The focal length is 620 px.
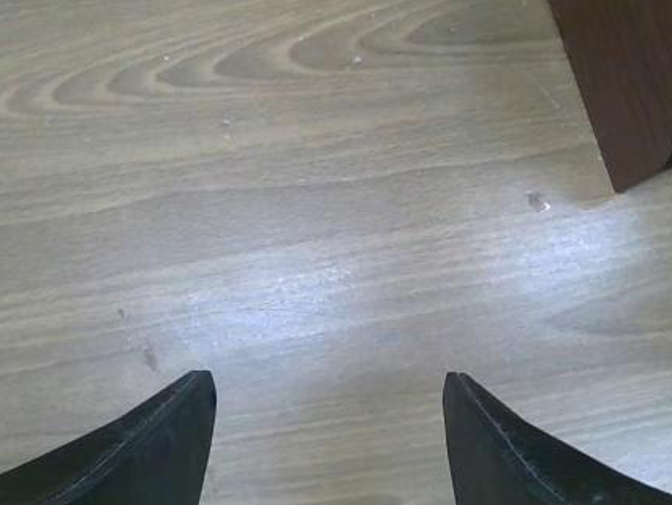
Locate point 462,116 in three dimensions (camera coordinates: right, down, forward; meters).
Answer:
(0.060, -0.064, 0.299)

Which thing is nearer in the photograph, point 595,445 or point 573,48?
point 595,445

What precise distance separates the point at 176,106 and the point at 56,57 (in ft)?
0.20

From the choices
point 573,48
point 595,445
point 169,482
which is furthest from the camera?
point 573,48

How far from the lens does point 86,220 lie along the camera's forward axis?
291 millimetres

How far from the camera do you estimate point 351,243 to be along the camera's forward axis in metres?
0.29

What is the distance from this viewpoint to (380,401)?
0.28 m

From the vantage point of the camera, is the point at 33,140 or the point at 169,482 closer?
the point at 169,482

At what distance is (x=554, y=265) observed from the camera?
287mm

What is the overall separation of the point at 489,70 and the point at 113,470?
0.878 feet

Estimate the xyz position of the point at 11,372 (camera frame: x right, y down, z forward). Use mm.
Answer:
(-147, 55, 280)

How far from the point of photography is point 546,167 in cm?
29.5

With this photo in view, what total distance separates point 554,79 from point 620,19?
5.2cm

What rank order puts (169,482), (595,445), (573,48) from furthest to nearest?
1. (573,48)
2. (595,445)
3. (169,482)

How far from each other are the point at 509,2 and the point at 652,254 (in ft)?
0.46

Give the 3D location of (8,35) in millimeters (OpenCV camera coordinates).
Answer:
(-155, -102, 306)

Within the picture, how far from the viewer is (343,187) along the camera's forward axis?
0.29 meters

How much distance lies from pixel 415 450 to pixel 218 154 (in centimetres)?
16.4

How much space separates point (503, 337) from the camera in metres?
0.28

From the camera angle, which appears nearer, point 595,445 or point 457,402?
point 457,402

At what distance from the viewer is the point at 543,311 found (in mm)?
284

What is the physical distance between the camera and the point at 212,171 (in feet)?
0.97

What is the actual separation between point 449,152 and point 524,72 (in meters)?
0.05
